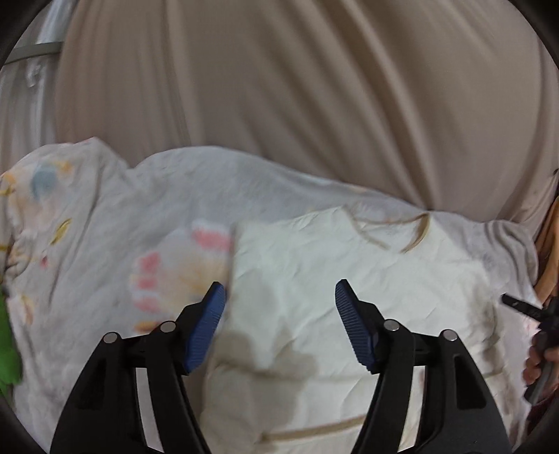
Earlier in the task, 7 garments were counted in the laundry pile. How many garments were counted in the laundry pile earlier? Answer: There were 7 garments counted in the laundry pile.
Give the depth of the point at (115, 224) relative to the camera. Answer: 30.2 centimetres
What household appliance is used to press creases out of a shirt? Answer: An iron
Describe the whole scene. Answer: A cream cloth item with tan trim lies spread over a pale floral sheet. Two black gripper fingers reach in from the bottom, and another dark gripper-like object is at the right edge. A large smooth taupe surface rises behind.
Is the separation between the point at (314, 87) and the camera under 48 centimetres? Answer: Yes
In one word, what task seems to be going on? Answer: Folding
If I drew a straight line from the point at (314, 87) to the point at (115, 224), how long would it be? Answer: 42.1 centimetres
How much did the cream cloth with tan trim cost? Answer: Can't tell from the photo
